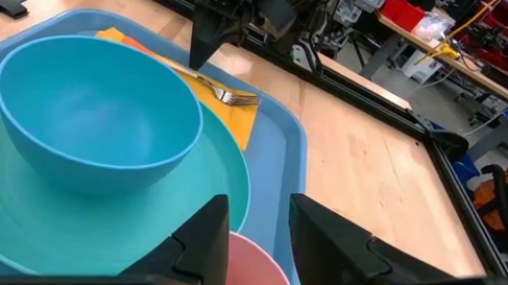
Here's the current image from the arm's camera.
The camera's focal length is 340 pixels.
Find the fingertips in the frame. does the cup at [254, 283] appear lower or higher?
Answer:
Lower
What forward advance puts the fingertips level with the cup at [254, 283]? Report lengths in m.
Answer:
Approx. 0.047 metres
